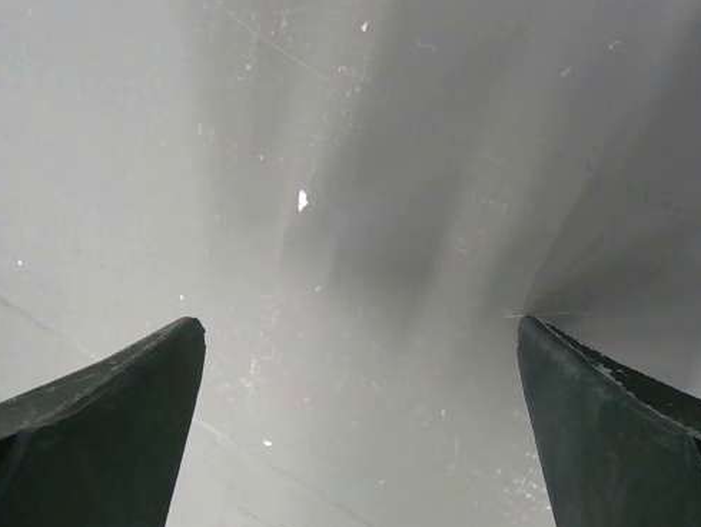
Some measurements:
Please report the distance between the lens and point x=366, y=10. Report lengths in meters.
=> I'd estimate 0.132 meters.
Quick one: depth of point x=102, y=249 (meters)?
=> Roughly 0.214 meters from the viewpoint.
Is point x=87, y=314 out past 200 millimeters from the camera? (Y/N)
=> Y.
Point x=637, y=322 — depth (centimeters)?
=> Roughly 13.6 centimeters from the viewpoint.
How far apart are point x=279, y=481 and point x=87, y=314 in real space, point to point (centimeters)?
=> Estimated: 10.5 centimeters.
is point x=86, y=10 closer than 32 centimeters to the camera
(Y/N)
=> Y.
